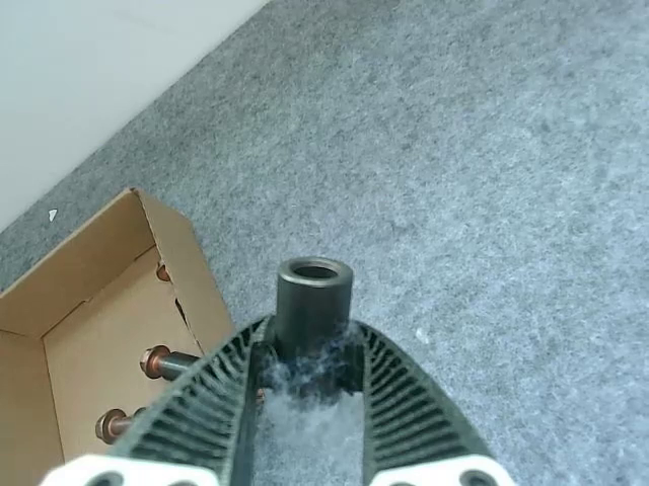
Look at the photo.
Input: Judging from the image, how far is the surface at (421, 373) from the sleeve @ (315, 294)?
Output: 3.0 cm
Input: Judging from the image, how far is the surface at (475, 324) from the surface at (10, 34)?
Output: 36.5 cm
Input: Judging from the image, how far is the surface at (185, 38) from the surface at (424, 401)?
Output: 37.7 cm
